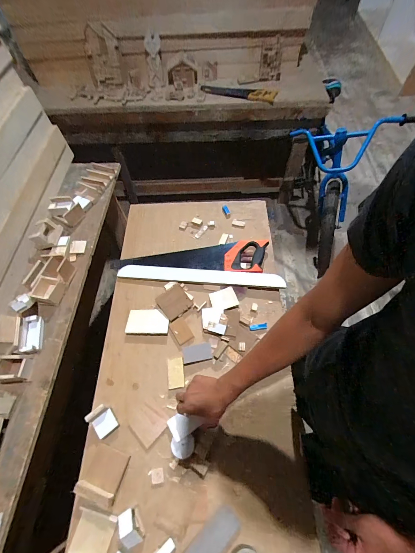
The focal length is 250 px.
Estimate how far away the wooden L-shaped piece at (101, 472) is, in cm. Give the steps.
Endpoints: (110, 447), (89, 502)
Actual span ≈ 13.5 cm
Span in the image = √((110 - 89)² + (502 - 447)²) = 59 px
Depth = focal length · actual span / span in the image = 250 · 13.5 / 59 = 57.2 cm
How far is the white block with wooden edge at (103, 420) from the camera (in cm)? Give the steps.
Endpoints: (94, 409), (112, 432)
Actual span ≈ 7.1 cm
Span in the image = √((112 - 94)² + (432 - 409)²) = 29 px
Depth = focal length · actual span / span in the image = 250 · 7.1 / 29 = 61.2 cm
